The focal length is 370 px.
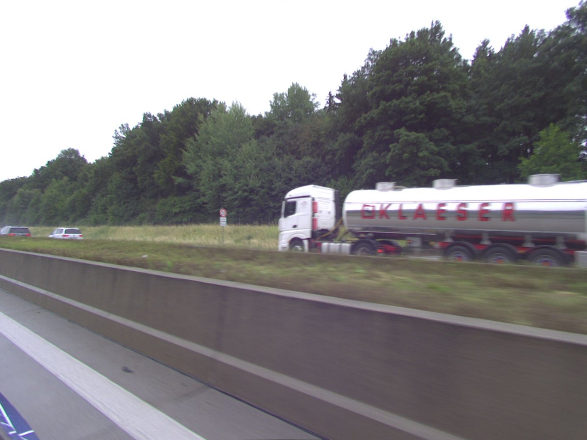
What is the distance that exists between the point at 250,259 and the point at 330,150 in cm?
4963

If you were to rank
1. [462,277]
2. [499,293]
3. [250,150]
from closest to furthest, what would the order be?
[499,293] → [462,277] → [250,150]

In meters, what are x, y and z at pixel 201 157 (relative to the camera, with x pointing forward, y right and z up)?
(64.17, -16.15, 10.72)

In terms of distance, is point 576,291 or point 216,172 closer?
point 576,291

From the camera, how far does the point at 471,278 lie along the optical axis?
380 centimetres

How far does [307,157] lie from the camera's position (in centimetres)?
5804

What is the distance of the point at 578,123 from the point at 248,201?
134 ft

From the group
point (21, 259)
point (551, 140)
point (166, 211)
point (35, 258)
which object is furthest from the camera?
point (166, 211)

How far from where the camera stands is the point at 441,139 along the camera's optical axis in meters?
43.9

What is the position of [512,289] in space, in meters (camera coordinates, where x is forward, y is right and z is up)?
(3.25, 1.92, -0.59)

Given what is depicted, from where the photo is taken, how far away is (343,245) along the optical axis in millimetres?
16712

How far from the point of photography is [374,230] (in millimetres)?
17341

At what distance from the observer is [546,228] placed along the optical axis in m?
12.1

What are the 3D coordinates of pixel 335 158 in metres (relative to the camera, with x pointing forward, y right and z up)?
(54.03, 6.11, 8.85)

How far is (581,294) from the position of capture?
2994 mm

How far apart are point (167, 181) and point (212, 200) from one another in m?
17.0

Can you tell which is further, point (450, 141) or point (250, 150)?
point (250, 150)

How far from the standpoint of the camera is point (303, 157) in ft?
190

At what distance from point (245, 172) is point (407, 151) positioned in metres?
25.1

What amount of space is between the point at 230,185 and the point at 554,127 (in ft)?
133

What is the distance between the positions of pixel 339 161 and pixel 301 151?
6866mm

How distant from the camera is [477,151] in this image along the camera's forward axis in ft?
131

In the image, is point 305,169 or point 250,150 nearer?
point 305,169
